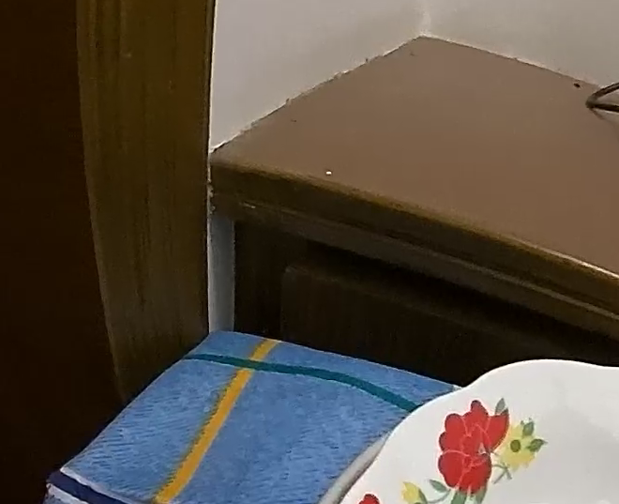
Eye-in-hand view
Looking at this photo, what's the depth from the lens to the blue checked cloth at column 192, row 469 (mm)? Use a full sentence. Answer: The camera sees the blue checked cloth at column 192, row 469 at a depth of 160 millimeters.
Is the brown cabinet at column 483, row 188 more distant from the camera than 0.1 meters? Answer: Yep
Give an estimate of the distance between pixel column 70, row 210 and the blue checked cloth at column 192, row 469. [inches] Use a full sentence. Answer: A string stretched from pixel column 70, row 210 to the blue checked cloth at column 192, row 469 would measure 3.4 inches.
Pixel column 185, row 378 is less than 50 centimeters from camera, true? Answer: Yep
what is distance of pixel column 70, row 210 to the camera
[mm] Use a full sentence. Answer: The z-distance from the camera to pixel column 70, row 210 is 167 millimeters.
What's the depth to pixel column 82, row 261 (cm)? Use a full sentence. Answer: From the lens, pixel column 82, row 261 is about 17.5 centimeters away.
